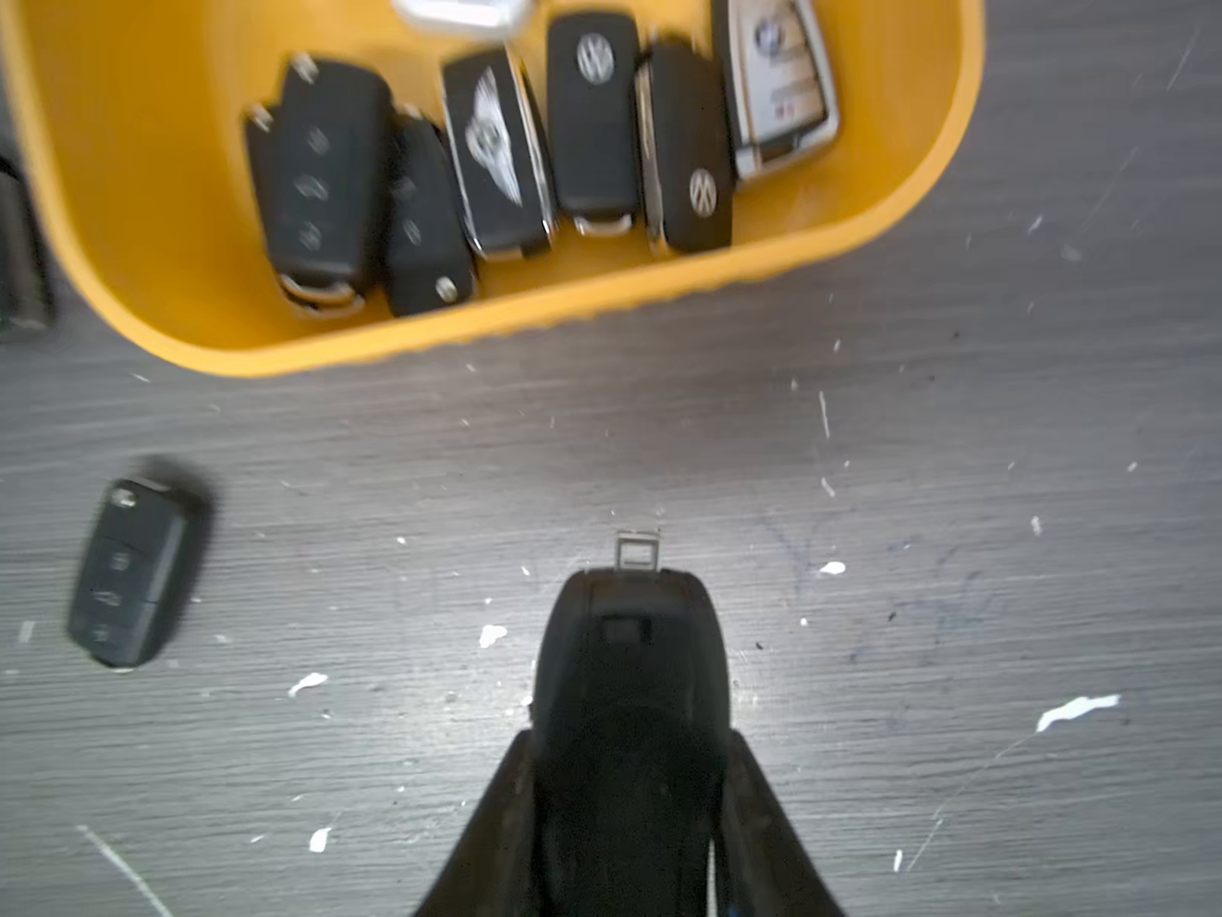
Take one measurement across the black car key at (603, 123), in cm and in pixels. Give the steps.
Real size: about 3.0 cm
Edge pixels: (549, 124), (637, 123)
Size in pixels = sqrt((637 - 549)^2 + (124 - 123)^2) = 88 px
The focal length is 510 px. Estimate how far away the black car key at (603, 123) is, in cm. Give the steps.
Distance from the camera = focal length * real size / size in pixels = 510 * 3.0 / 88 = 17.4 cm
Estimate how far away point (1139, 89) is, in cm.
19.1
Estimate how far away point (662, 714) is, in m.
0.079
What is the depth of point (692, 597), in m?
0.083
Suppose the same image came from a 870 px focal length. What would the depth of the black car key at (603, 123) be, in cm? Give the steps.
Distance from the camera = focal length * real size / size in pixels = 870 * 3.0 / 88 = 29.7 cm
